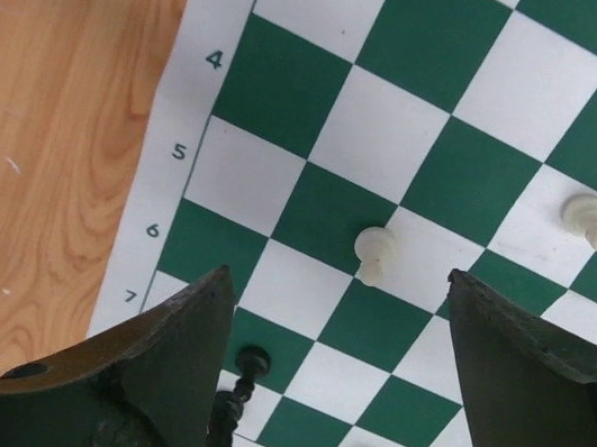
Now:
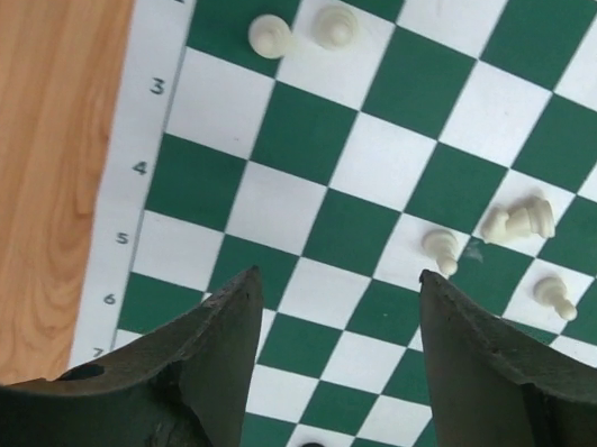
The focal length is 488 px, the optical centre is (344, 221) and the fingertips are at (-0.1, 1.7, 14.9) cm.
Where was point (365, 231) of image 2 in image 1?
[489, 183]
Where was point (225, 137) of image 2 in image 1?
[329, 28]
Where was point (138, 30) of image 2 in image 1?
out of view
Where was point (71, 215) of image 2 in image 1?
[123, 114]
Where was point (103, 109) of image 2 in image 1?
out of view
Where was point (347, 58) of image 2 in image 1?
out of view
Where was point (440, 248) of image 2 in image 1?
[590, 216]
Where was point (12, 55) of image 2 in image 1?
out of view
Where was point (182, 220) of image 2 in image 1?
[256, 136]
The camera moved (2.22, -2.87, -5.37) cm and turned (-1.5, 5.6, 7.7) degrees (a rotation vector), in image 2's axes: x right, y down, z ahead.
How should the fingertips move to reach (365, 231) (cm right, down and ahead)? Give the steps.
In image 1: (489, 183)
Lens distortion: small
Corrected for the turn = (489, 183) rotated by (1.5, -5.6, -7.7) degrees = (432, 156)
Disparity in y = 156 - 231 = -75 px
Pixels from centre = 156 - 221 = -65 px
Depth = (focal length × move down - pixels from centre × move ahead) / disparity = (488 × (-2.87) - (-65) × (-5.37)) / (-75) = (-1400.56 - 349.05) / (-75) = -1749.61 / (-75) = 23.3 cm
Right of the camera = (x - centre x) × depth / focal length = (365 - 344) × 23.3 / 488 = 1.0 cm
Down from the camera = (y - centre y) × depth / focal length = (231 - 221) × 23.3 / 488 = 0.5 cm
From the fingertips = (right, down, depth) - fingertips = (1.0, 0.5, 23.3) - (-0.1, 1.7, 14.9) = (1.1, -1.2, 8.4) cm
Is that point where the fingertips would close? no
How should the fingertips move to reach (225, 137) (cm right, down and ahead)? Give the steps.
In image 1: (329, 28)
Lens distortion: small
Corrected for the turn = (329, 28) rotated by (1.5, -5.6, -7.7) degrees = (253, 18)
Disparity in y = 18 - 137 = -119 px
Pixels from centre = 18 - 221 = -203 px
Depth = (focal length × move down - pixels from centre × move ahead) / disparity = (488 × (-2.87) - (-203) × (-5.37)) / (-119) = (-1400.56 - 1090.11) / (-119) = -2490.67 / (-119) = 20.9 cm
Right of the camera = (x - centre x) × depth / focal length = (225 - 344) × 20.9 / 488 = -5.1 cm
Down from the camera = (y - centre y) × depth / focal length = (137 - 221) × 20.9 / 488 = -3.6 cm
From the fingertips = (right, down, depth) - fingertips = (-5.1, -3.6, 20.9) - (-0.1, 1.7, 14.9) = (-5.0, -5.3, 6.0) cm
Is that point where the fingertips would close? no
